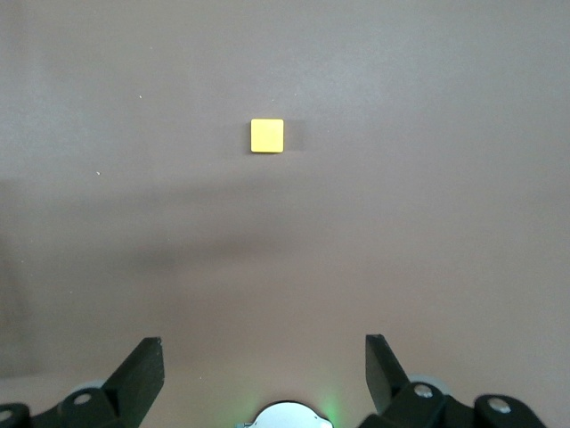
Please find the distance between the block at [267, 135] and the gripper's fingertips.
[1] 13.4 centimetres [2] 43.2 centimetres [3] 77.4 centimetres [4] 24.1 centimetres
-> 2
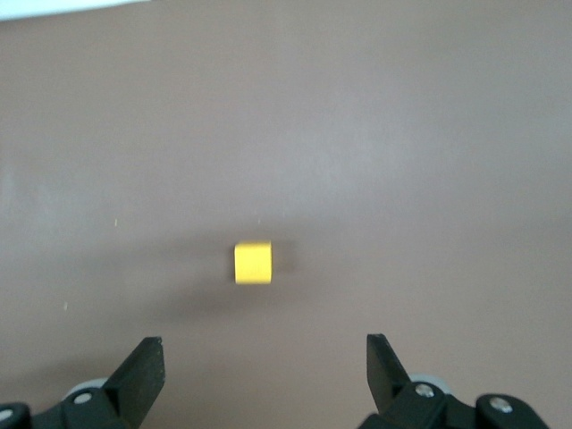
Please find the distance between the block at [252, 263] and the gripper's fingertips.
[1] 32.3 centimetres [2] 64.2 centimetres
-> 1
